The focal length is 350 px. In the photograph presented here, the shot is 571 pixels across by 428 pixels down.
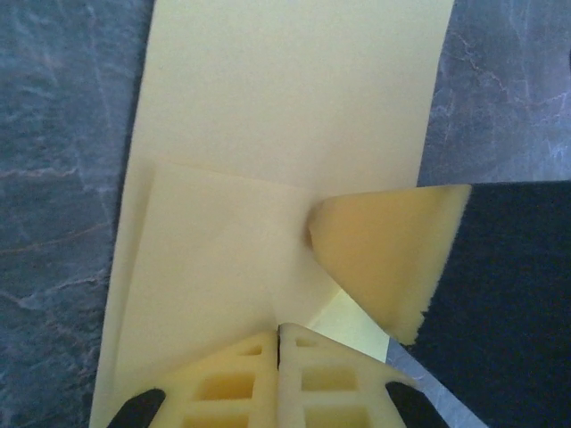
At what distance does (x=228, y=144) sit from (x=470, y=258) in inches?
2.19

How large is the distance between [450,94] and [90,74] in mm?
122

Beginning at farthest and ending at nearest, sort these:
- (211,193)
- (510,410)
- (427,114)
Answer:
(427,114), (211,193), (510,410)

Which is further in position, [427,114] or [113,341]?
[427,114]

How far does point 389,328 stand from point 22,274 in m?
0.069

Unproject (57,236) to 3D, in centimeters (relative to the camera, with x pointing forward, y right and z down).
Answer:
(6.3, -4.0, 0.4)

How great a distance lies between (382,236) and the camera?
77 millimetres

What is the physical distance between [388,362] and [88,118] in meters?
0.126

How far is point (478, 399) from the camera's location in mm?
62

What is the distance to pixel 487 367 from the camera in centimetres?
6.2

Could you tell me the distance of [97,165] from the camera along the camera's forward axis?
0.065 m

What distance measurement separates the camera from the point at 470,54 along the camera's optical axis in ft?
0.449

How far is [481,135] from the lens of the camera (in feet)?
0.494

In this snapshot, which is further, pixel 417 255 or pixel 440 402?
pixel 440 402

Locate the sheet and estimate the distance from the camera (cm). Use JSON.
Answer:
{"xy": [285, 89], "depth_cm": 8.8}

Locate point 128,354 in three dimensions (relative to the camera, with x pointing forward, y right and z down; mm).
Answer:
(73, -32, 29)

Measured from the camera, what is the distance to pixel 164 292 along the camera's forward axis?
7.6 centimetres

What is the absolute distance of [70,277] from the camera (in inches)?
2.56
